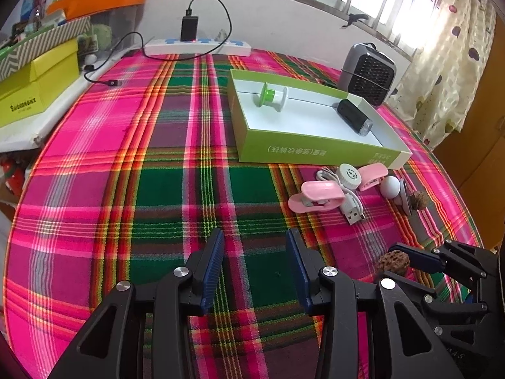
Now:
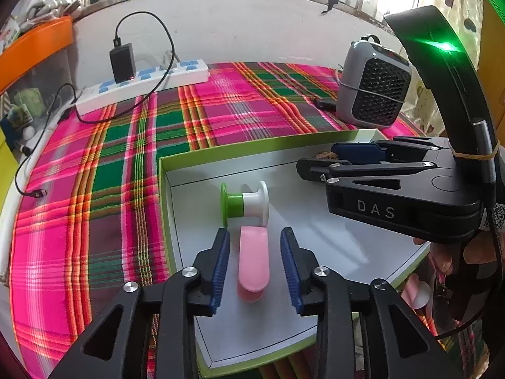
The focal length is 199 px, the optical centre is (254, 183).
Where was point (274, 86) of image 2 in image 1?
[296, 69]
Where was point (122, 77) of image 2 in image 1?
[186, 38]
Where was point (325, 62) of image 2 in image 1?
[338, 66]
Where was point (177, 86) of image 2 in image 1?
[227, 54]
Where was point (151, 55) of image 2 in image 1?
[203, 32]
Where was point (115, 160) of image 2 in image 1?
[185, 76]
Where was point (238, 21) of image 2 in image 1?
[276, 21]
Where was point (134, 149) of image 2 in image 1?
[200, 75]
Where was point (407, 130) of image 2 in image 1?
[395, 120]
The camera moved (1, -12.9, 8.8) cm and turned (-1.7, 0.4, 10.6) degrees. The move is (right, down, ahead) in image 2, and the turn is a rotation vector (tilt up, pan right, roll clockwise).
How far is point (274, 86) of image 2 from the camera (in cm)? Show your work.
Same point in image 1: (296, 69)
Lens distortion: too large to triangulate
Depth ≈ 32.3 cm
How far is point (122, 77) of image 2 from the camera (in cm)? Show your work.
Same point in image 1: (186, 38)
Lens distortion: too large to triangulate
Depth ≈ 24.9 cm
